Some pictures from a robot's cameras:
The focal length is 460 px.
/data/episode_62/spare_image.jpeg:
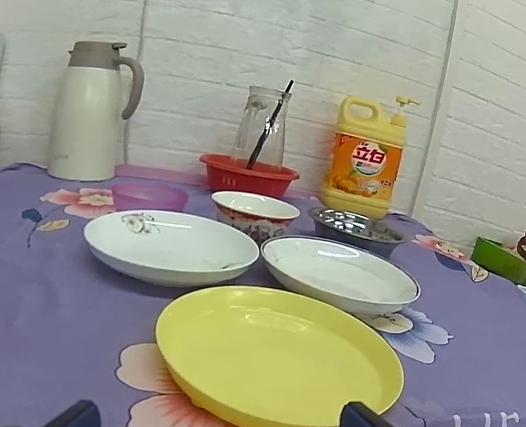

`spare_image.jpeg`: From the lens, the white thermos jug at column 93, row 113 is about 76.5 cm away.
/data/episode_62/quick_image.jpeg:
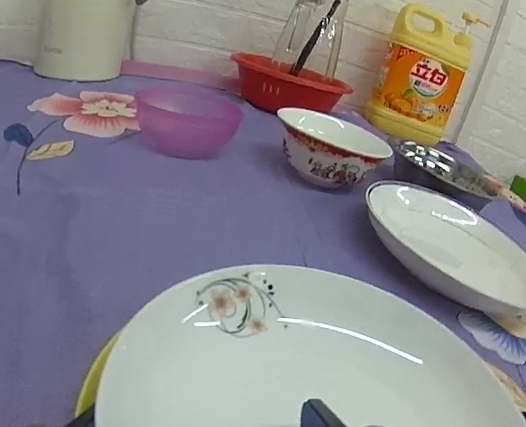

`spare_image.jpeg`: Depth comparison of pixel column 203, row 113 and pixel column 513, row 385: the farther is pixel column 203, row 113.
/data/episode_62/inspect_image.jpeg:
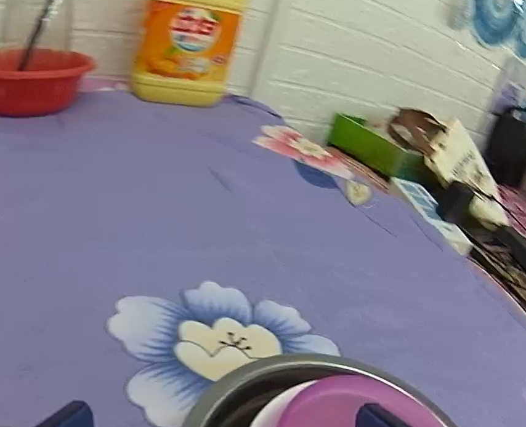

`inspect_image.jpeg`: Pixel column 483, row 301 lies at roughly 41.1 cm from the camera.
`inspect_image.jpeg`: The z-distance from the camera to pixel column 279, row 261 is 36.5 cm.
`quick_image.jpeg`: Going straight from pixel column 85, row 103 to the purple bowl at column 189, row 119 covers 18.9 cm.
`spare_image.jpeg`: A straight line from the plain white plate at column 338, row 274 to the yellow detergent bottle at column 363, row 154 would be 44.2 cm long.
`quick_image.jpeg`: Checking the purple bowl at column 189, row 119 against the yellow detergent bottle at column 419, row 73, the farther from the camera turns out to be the yellow detergent bottle.
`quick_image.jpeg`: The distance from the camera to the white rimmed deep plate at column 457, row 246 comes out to 39.0 cm.
